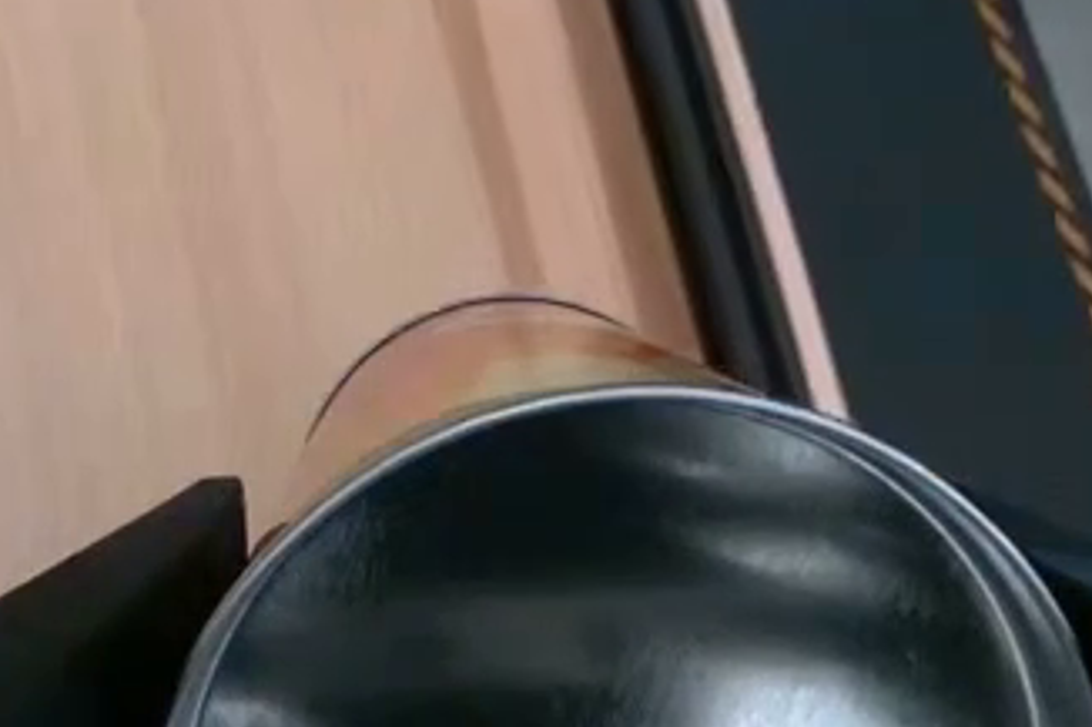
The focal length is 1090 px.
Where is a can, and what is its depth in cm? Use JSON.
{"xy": [638, 671], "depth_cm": 8.1}
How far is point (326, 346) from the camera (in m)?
0.237
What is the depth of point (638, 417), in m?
0.080
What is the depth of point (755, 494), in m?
0.081
